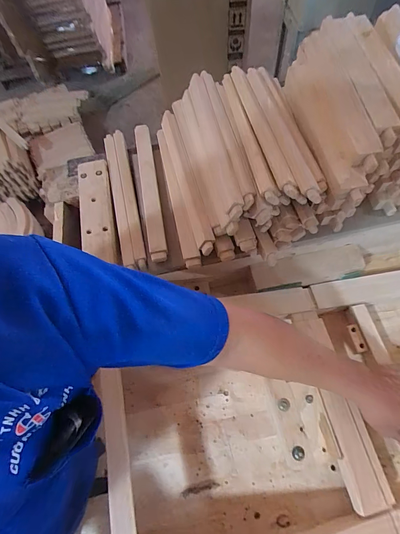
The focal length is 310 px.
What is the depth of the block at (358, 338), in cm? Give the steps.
Endpoints: (350, 324), (363, 353)
Actual size ≈ 5.8 cm
Apparent size = √((363 - 350)² + (353 - 324)²) = 32 px
Distance from the camera = focal length × actual size / apparent size = 310 × 5.8 / 32 = 56.2 cm
